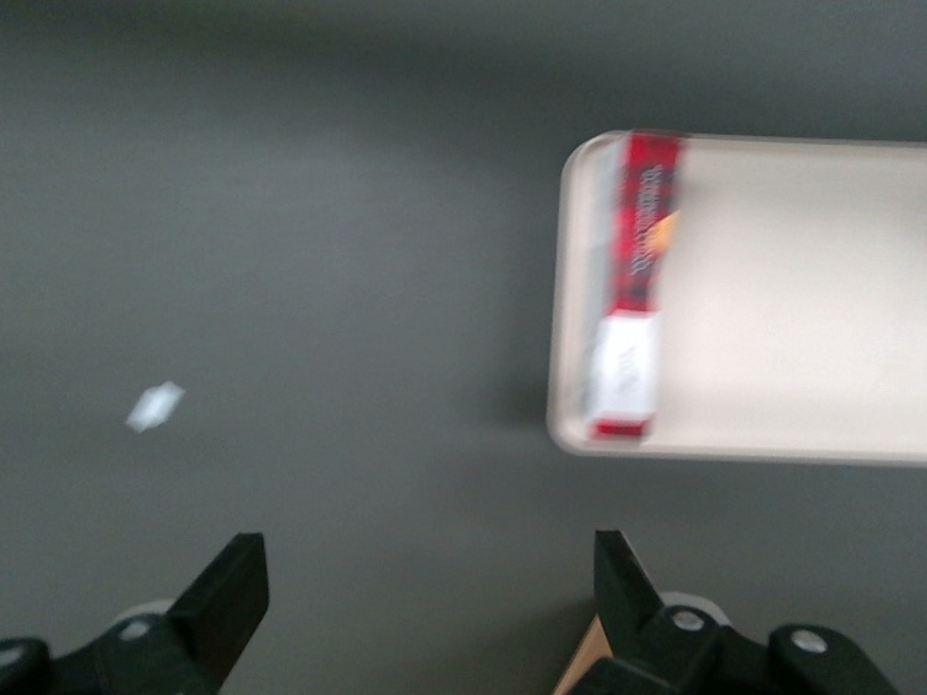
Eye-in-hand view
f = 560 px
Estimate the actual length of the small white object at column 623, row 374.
around 7.6 cm
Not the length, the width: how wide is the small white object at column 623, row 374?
around 4.5 cm
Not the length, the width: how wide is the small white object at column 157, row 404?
around 3.2 cm
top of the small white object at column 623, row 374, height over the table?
around 9.6 cm
